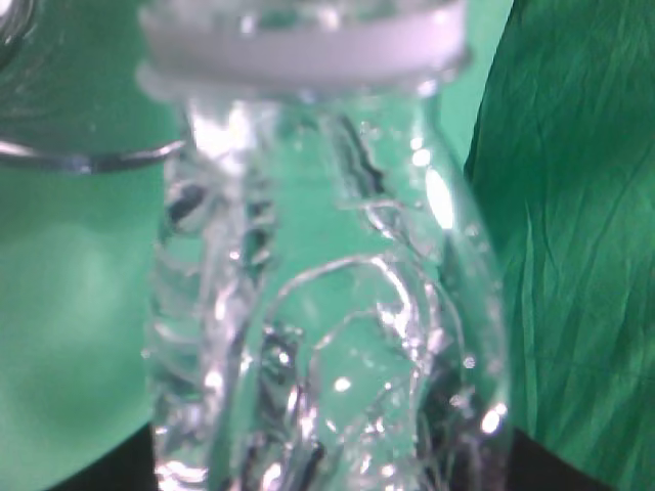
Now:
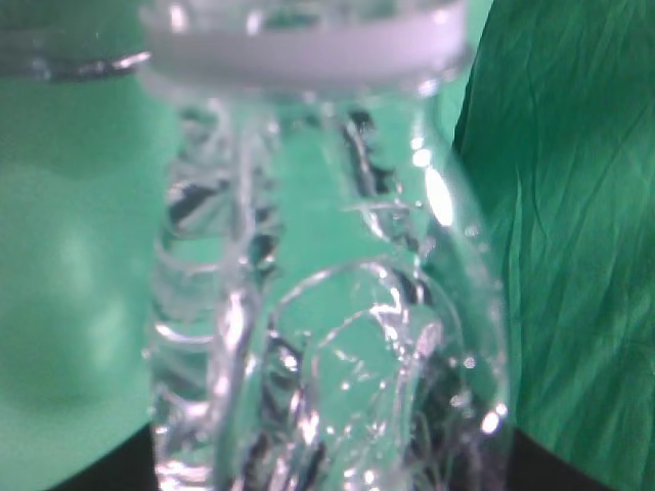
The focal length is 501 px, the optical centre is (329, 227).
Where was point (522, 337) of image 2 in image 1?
[537, 374]
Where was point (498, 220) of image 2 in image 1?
[510, 257]
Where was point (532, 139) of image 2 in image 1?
[541, 176]
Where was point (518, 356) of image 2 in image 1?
[534, 393]
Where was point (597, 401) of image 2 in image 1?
[615, 440]
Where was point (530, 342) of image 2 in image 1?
[546, 379]
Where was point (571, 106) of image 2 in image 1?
[578, 144]
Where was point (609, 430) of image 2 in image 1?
[628, 469]
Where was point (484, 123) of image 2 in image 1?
[493, 160]
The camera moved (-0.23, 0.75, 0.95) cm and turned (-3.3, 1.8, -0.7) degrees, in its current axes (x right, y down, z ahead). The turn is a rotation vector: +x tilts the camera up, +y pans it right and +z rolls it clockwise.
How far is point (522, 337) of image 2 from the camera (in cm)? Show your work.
Match in image 1: (537, 374)
Lens distortion: small
With the camera's turn undone = (537, 374) rotated by (3.3, -1.8, 0.7) degrees = (514, 344)
Shift in x = 514 - 522 = -8 px, too small to triangulate
Depth by eye ≈ 37.9 cm
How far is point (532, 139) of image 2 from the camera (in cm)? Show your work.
Match in image 1: (541, 176)
Lens distortion: small
With the camera's turn undone = (541, 176) rotated by (3.3, -1.8, 0.7) degrees = (525, 150)
Shift in y = 150 - 139 = 11 px
Pixels from centre = 150 - 227 = -77 px
Depth = (focal length × move down - pixels from centre × move ahead) / shift = (501 × 0.75 - (-77) × 0.95) / 11 = (375.75 - (-73.15)) / 11 = 448.9 / 11 = 40.8 cm
